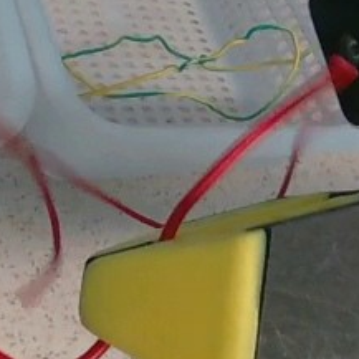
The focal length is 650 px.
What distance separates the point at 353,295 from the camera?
12.5 cm

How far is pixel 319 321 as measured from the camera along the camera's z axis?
124mm

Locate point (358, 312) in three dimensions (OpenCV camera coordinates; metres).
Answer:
(0.032, 0.024, 0.125)

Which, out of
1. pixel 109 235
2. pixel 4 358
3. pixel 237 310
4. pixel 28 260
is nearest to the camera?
pixel 237 310

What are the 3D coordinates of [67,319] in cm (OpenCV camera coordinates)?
(-6.1, 7.7, 34.7)

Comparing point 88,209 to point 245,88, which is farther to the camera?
point 245,88

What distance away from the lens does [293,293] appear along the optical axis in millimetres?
123

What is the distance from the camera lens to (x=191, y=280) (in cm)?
12.4

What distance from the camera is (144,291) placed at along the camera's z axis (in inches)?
5.06

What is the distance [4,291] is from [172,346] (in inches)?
9.14

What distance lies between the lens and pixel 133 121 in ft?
1.43

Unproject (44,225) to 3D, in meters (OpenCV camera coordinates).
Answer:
(-0.079, 0.027, 0.369)

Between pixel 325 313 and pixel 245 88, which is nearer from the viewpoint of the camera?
pixel 325 313

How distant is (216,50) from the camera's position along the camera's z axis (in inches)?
20.58

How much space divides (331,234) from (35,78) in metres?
0.19

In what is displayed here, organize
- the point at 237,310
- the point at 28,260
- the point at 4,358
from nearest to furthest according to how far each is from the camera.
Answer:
the point at 237,310 → the point at 4,358 → the point at 28,260

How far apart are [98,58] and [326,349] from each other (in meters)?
0.36

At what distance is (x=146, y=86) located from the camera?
0.46 m

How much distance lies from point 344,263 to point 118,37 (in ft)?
1.22

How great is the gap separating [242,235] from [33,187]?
0.28 metres

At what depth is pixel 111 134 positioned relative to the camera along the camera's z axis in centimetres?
28.7

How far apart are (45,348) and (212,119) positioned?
0.22 metres
